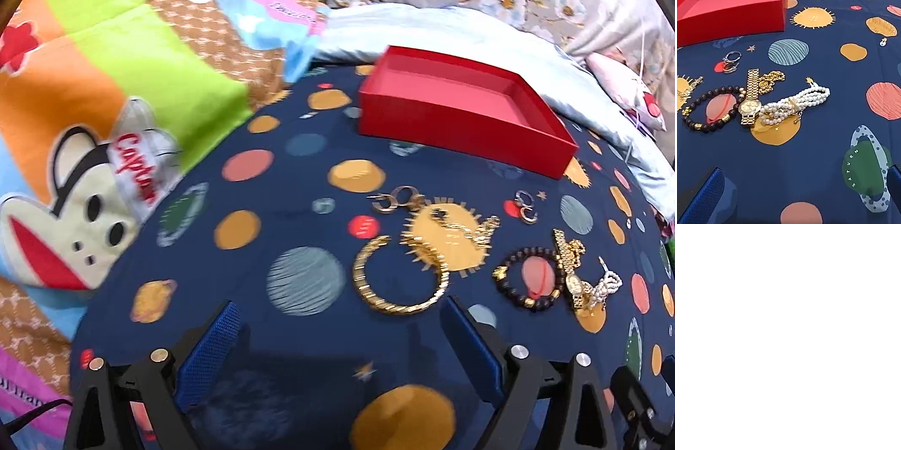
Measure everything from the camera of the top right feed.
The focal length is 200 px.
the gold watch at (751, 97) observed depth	0.203 m
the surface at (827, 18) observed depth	0.290 m
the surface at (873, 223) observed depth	0.123 m
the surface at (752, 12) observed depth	0.245 m
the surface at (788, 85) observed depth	0.212 m
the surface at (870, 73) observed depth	0.211 m
